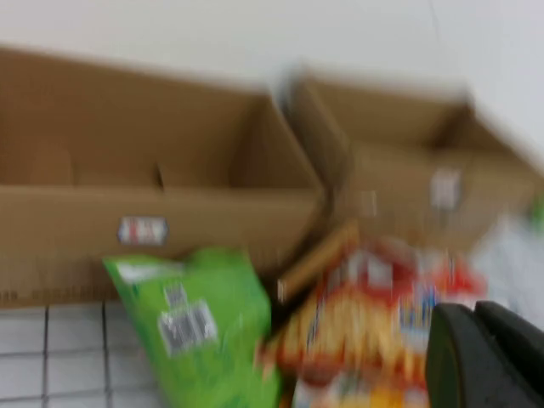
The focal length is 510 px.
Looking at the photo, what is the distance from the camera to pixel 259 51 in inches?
23.53

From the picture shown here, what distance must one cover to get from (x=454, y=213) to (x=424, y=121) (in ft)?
0.607

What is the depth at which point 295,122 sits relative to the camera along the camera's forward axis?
1.994 feet

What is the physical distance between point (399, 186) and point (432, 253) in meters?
0.161

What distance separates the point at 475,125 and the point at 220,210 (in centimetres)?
43.5

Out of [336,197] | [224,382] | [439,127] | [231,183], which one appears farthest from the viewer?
[439,127]

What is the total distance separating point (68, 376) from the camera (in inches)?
17.10

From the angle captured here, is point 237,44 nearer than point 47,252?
No

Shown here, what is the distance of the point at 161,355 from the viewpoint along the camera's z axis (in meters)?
0.382

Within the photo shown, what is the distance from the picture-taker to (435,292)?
0.480 m

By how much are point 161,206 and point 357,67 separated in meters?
0.359

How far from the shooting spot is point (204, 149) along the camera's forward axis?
0.649 meters

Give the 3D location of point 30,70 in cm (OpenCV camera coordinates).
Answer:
(-23.7, -14.0, 51.5)

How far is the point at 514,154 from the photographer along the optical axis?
65.1 cm

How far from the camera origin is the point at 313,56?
62.3 centimetres

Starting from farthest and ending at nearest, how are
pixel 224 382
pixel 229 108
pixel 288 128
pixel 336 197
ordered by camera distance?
pixel 229 108 → pixel 288 128 → pixel 336 197 → pixel 224 382

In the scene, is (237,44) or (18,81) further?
(237,44)

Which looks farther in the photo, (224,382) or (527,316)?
(527,316)

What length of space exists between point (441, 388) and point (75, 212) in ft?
1.116

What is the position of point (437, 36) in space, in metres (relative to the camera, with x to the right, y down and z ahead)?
(0.215, -0.223, 0.659)

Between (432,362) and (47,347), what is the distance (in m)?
0.413

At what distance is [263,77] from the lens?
0.622 m

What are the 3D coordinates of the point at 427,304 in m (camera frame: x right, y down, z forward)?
(0.144, 0.085, 0.468)
